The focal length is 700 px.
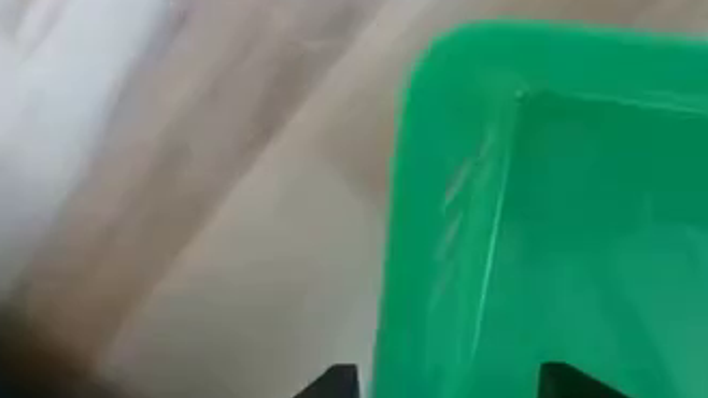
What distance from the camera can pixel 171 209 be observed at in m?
0.146

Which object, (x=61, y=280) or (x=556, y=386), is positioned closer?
(x=556, y=386)

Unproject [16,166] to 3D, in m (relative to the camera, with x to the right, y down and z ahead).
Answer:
(-0.070, -0.006, 0.148)

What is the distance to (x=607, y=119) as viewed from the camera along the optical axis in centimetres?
12.3

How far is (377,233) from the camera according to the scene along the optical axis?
0.141 m

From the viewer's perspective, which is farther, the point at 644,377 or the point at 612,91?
the point at 644,377

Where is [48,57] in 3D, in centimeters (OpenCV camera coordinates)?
(-5.8, -2.7, 13.9)

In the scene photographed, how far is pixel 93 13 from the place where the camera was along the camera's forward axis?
135 mm

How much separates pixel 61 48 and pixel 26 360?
0.247ft

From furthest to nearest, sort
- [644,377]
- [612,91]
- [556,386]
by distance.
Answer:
[644,377], [612,91], [556,386]

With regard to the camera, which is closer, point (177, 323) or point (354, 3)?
point (354, 3)

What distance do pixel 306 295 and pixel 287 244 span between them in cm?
1.2

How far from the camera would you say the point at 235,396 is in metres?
0.160

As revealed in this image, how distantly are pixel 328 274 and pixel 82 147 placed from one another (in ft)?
0.182

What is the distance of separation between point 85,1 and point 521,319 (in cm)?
10.3

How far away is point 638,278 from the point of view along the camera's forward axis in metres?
0.133

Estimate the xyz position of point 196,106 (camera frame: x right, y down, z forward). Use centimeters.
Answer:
(-3.0, -1.7, 13.8)

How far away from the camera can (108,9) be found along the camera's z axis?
0.441 feet

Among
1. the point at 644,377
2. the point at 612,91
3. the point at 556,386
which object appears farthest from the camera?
the point at 644,377

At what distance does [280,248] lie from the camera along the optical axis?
0.478ft

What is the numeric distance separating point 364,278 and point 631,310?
5.4 cm

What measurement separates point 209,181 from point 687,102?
90 mm

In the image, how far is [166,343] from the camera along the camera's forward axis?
0.157 meters
